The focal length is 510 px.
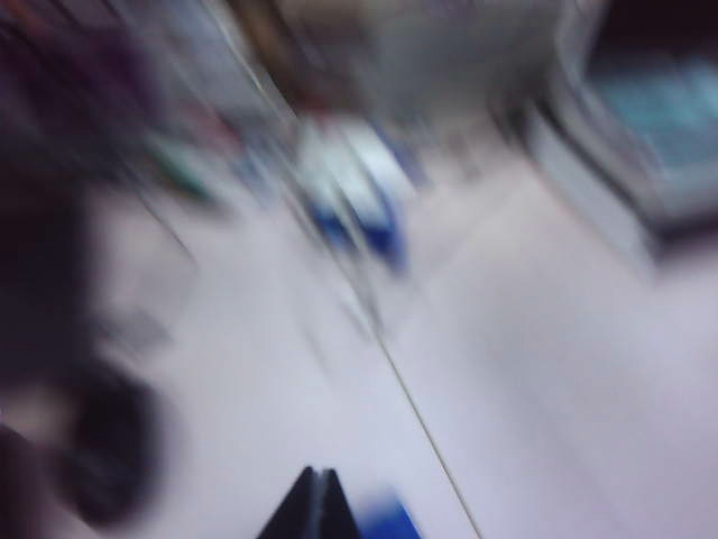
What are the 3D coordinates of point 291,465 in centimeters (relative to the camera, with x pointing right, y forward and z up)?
(-5.7, 37.3, -14.2)

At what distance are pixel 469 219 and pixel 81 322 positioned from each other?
1.285ft

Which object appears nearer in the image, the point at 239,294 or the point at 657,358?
the point at 239,294

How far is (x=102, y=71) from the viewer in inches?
18.19

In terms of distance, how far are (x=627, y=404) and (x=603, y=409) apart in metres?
0.026

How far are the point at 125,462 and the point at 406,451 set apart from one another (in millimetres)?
198

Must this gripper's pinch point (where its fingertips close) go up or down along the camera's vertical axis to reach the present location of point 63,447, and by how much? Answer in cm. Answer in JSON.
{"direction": "down", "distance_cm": 7.5}

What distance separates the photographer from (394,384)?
1.403ft

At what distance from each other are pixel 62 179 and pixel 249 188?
0.569ft

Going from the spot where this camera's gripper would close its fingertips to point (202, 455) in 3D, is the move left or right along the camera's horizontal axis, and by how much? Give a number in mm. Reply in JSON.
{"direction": "left", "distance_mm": 110}

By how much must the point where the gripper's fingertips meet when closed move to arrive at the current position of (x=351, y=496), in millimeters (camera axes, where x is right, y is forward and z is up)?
(-3, 271, -124)

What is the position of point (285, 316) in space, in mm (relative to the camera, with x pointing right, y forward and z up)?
(-74, 451, -40)

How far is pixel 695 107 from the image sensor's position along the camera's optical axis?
23.76 inches

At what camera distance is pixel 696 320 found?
1.746 feet

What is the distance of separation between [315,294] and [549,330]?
0.742 ft

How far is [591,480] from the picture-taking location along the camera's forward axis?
0.403 metres

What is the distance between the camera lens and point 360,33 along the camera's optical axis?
621 mm

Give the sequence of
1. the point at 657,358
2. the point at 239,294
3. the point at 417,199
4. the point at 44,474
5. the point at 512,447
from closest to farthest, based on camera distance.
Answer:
the point at 44,474 → the point at 512,447 → the point at 239,294 → the point at 657,358 → the point at 417,199

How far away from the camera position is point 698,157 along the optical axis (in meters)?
0.568

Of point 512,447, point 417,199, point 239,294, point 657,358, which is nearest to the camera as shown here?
point 512,447

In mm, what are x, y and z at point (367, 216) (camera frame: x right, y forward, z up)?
(-1, 513, 55)

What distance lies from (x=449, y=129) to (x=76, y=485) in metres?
0.553

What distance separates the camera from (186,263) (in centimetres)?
46.8

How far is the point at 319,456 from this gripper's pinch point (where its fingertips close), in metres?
0.304

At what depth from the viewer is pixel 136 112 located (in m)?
0.508

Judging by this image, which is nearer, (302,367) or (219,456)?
(219,456)

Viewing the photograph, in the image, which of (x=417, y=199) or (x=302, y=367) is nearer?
(x=302, y=367)
